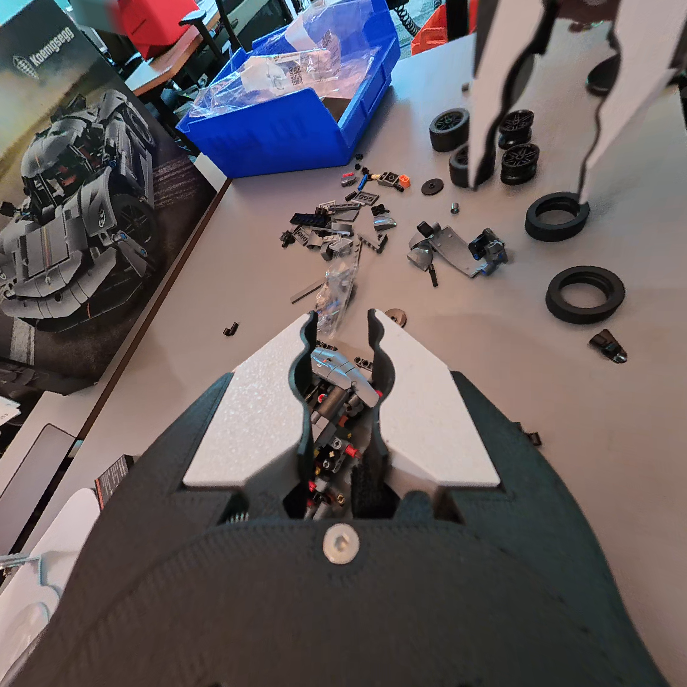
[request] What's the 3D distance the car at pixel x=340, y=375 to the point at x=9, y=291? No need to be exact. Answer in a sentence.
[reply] The segment joining the car at pixel x=340, y=375 and the point at x=9, y=291 has a length of 16 inches.
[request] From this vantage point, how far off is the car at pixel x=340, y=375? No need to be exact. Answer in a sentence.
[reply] From the lens, the car at pixel x=340, y=375 is about 9 inches away.
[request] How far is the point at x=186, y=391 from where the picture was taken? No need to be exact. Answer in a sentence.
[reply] Seen from the camera, the point at x=186, y=391 lies at a depth of 13 inches.
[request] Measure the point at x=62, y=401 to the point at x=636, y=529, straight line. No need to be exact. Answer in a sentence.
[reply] Measured in 3D, the distance from the point at x=62, y=401 to the point at x=636, y=529 is 25 inches.
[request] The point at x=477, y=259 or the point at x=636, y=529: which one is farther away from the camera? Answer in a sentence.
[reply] Between the point at x=477, y=259 and the point at x=636, y=529, the greater distance from the camera belongs to the point at x=477, y=259.
